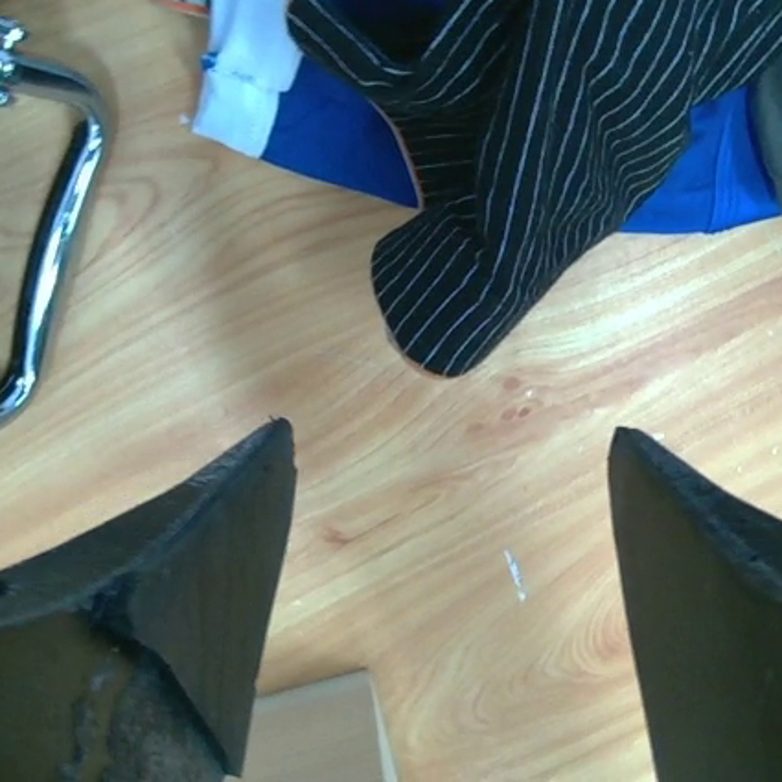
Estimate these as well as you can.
Say the robot moves its gripper 6 inches forward in the direction it's pointing. Would the fingertips end up past where they'd be level with the striped cloth at pixel [630, 0]? (yes/no)
yes
what sideways direction should the striped cloth at pixel [630, 0] move in to be centred in the image horizontally?
left
